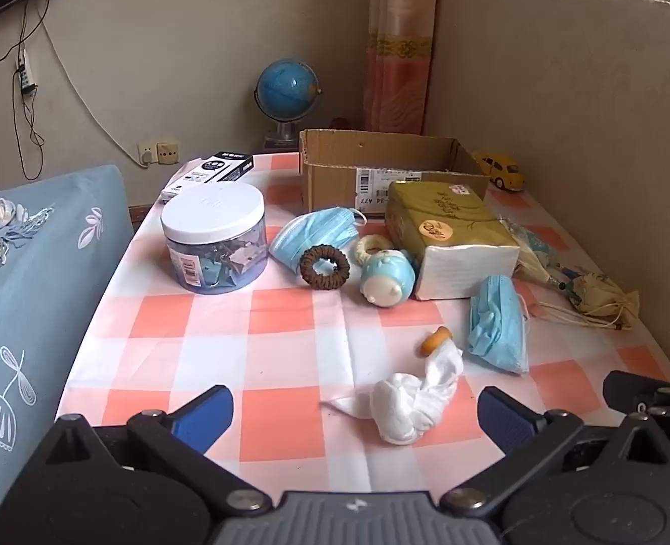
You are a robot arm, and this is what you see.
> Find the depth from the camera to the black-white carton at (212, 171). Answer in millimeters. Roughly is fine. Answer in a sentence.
The camera is 517 mm from the black-white carton at (212, 171).
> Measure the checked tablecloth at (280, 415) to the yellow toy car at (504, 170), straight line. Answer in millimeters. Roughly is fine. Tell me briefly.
509 mm
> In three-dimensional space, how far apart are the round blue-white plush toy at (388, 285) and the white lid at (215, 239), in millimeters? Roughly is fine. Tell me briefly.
Estimated: 149 mm.
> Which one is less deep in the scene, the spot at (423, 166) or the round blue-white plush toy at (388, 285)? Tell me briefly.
The round blue-white plush toy at (388, 285).
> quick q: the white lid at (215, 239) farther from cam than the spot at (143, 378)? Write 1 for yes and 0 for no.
1
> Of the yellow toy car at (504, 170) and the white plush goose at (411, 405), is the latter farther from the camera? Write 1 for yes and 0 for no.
0
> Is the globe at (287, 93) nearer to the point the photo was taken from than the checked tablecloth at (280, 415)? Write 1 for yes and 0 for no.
0
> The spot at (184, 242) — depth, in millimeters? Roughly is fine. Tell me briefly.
303 mm or so.
